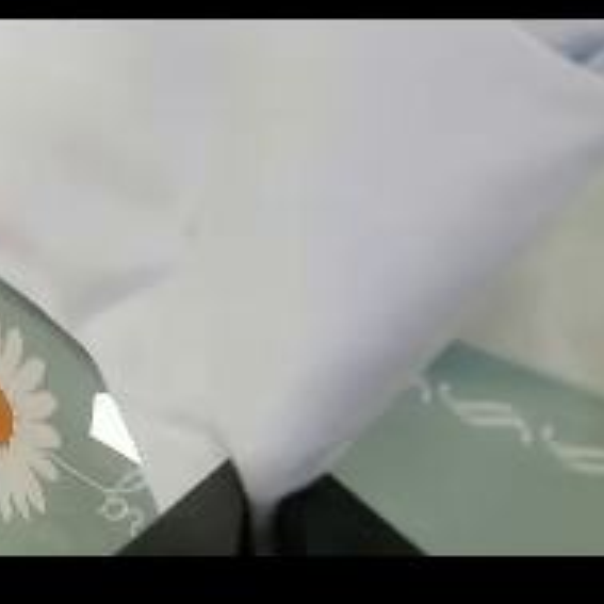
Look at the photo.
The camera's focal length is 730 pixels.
**What margin of depth does the surface at <340, 468> have over the surface at <570, 311>?**
61 millimeters

**distance from camera to the surface at <49, 512>?**
411 millimeters

**Report the depth value at the surface at <464, 401>.**
242 millimeters

